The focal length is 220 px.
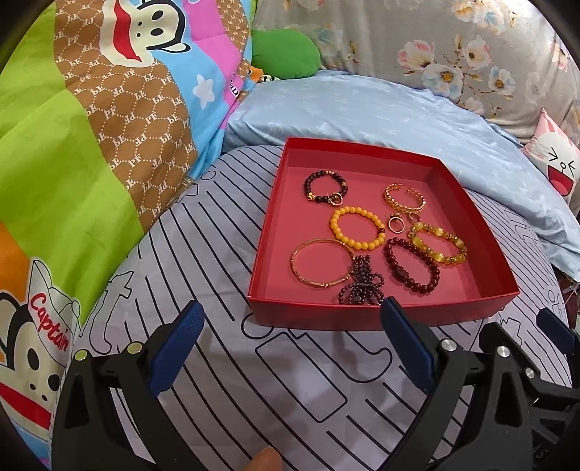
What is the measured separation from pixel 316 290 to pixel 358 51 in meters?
1.088

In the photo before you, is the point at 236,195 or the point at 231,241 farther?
the point at 236,195

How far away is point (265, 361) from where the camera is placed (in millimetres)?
145

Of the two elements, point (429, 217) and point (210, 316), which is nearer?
point (210, 316)

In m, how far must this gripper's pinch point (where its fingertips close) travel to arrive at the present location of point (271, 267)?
0.073

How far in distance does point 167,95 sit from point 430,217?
1.297 ft

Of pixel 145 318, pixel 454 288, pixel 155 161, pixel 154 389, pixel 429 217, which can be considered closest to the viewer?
pixel 154 389

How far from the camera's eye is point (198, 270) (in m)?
0.198

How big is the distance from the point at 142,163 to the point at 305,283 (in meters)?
0.229

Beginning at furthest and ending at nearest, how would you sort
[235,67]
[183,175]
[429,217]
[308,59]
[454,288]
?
[308,59] → [235,67] → [183,175] → [429,217] → [454,288]

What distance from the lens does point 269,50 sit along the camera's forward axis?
2.125 ft

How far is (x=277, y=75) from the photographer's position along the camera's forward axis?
71.4cm

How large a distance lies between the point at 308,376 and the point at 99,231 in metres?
0.246

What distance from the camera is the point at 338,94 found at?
54.9 centimetres

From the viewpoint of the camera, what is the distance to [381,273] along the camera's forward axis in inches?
7.81

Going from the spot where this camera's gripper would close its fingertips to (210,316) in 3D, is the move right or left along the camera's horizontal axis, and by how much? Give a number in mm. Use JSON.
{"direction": "left", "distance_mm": 65}

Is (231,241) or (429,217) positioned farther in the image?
(429,217)

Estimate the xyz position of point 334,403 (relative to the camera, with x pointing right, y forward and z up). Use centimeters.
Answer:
(3.2, 12.3, -12.0)

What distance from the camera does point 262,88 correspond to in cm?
56.8

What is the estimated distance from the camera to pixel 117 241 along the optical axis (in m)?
0.193

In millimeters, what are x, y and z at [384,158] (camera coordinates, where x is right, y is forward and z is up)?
(139, 294, 114)

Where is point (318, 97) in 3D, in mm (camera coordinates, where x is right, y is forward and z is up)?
(74, 503, 363)

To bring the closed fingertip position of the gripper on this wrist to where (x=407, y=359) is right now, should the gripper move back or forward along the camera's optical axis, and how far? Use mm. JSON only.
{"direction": "back", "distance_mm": 57}

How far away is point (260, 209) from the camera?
0.849 ft

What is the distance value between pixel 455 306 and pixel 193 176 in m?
0.370

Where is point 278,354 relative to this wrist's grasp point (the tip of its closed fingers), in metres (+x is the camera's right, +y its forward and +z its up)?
(-0.008, 0.019, -0.054)

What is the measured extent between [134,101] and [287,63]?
0.743 meters
